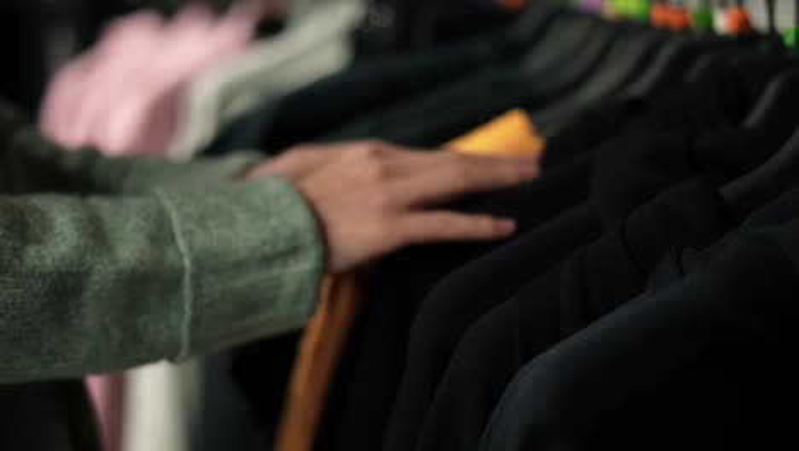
Depth to the black hanger at (606, 74), please.
A. 2275 millimeters B. 1112 millimeters
B
Find the distance between pixel (787, 327) and the camera.
A. 1370 millimeters B. 348 millimeters C. 690 millimeters
C
Which of the yellow garment at (502, 137) and the sweater cuff at (244, 262) is the camera farther from?
A. the sweater cuff B. the yellow garment
B
What's the camera depth reading for pixel (719, 224)?
A. 3089 millimeters B. 1948 millimeters C. 1228 millimeters D. 775 millimeters
D
how far apart the yellow garment at (502, 137) and the black hanger at (606, 74)
A. 64 millimeters B. 101 millimeters C. 159 millimeters D. 249 millimeters
C
Checking: how far is pixel (781, 292) from my camera right now?
A. 690 millimeters B. 1259 millimeters
A
Range to pixel (676, 64)?
A. 2061 millimeters B. 4217 millimeters C. 1007 millimeters D. 492 millimeters
C
